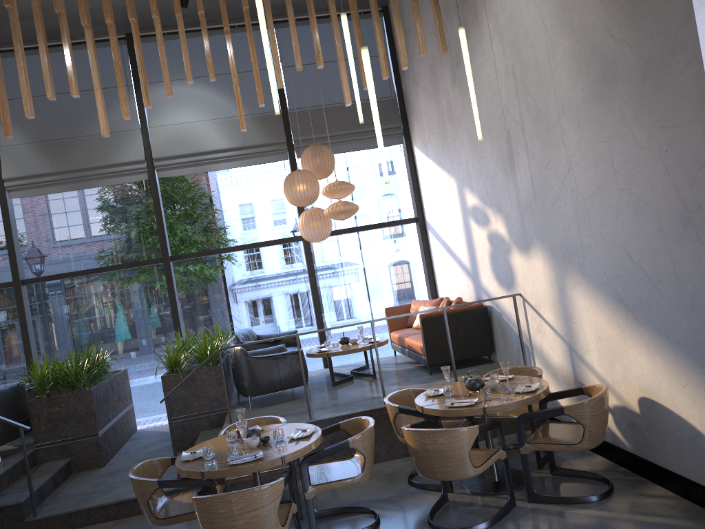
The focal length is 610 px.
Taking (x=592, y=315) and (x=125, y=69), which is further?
(x=125, y=69)

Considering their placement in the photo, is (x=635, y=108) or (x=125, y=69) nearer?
(x=635, y=108)

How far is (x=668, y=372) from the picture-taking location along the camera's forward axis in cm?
415

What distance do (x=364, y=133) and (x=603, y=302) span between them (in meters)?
5.43

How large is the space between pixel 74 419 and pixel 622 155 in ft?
20.5

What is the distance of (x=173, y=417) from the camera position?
7095mm

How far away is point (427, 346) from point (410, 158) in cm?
349

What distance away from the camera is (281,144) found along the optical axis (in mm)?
9200

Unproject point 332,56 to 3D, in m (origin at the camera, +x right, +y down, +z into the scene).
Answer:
(-0.31, -3.19, 9.39)

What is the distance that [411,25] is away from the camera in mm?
8513

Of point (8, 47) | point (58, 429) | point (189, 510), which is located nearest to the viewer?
point (189, 510)

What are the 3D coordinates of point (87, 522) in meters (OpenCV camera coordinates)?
(-2.44, 2.38, 5.63)

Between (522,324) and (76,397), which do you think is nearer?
(522,324)

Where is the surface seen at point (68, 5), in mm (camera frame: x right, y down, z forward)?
(-3664, -3335, 7876)

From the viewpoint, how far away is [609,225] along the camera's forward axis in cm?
455

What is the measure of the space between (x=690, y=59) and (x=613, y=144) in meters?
0.91

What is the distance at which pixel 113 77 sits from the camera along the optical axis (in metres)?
8.92

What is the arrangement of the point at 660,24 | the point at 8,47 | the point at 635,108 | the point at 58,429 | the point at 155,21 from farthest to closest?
1. the point at 8,47
2. the point at 58,429
3. the point at 155,21
4. the point at 635,108
5. the point at 660,24

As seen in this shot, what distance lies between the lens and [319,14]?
30.8ft

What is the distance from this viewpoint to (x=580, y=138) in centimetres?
475

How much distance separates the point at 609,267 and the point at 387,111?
18.2 ft

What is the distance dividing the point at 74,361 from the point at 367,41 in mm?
6233

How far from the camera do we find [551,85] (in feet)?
16.5
